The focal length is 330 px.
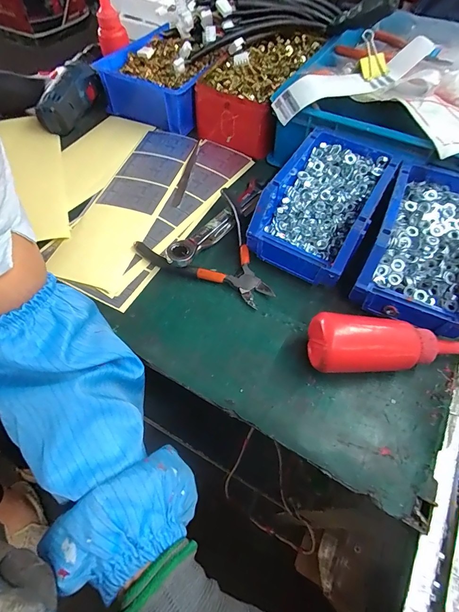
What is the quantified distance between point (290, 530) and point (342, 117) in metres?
0.797

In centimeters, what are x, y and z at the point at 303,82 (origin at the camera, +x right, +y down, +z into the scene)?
(8.1, -24.5, 36.4)

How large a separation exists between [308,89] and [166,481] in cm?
39.7

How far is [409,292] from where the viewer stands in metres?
0.300

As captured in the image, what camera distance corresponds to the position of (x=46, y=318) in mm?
232

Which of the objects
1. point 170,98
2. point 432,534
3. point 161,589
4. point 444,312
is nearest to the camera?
point 161,589

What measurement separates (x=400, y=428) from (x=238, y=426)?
0.425 m

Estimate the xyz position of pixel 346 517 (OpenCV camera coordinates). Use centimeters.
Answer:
(22.1, 39.8, 62.3)

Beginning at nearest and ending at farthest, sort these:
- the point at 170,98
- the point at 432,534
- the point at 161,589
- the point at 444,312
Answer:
1. the point at 161,589
2. the point at 432,534
3. the point at 444,312
4. the point at 170,98

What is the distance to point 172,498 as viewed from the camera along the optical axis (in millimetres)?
220

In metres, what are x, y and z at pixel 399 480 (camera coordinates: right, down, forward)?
(0.124, 0.127, 0.242)

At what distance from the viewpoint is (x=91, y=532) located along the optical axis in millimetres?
196

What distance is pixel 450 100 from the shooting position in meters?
0.413

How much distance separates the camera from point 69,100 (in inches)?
18.18

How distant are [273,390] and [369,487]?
96mm

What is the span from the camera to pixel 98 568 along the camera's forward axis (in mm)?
207

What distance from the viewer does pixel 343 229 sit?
0.334m

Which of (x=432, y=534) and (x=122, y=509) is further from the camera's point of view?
(x=432, y=534)

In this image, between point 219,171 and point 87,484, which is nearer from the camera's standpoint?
point 87,484

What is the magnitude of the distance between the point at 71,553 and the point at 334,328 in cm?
22.9

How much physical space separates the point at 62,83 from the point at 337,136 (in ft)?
1.264

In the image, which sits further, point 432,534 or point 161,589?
point 432,534

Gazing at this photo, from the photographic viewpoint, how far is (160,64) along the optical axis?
475mm
